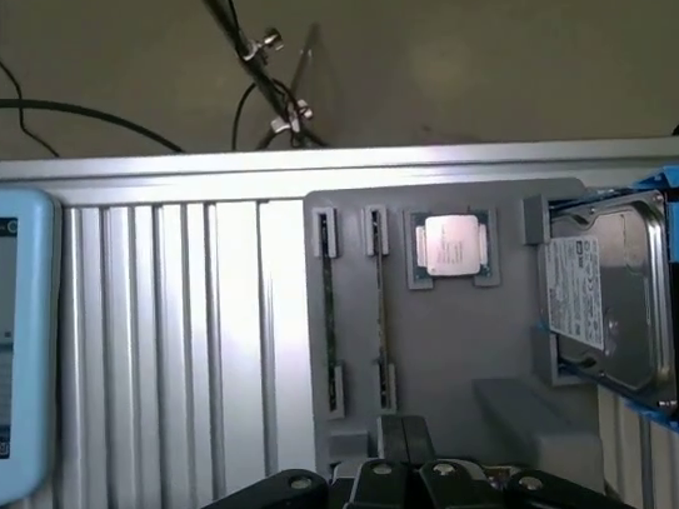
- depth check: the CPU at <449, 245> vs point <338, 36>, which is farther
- Comparing the CPU at <449, 245> with point <338, 36>, the object at greater depth is point <338, 36>.
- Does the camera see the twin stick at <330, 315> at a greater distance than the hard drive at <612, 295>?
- Yes
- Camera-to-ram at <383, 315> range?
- Seen from the camera, the ram at <383, 315> lies at a depth of 351 mm.
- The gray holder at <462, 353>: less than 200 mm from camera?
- No
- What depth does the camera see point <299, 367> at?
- The camera sees point <299, 367> at a depth of 369 mm.
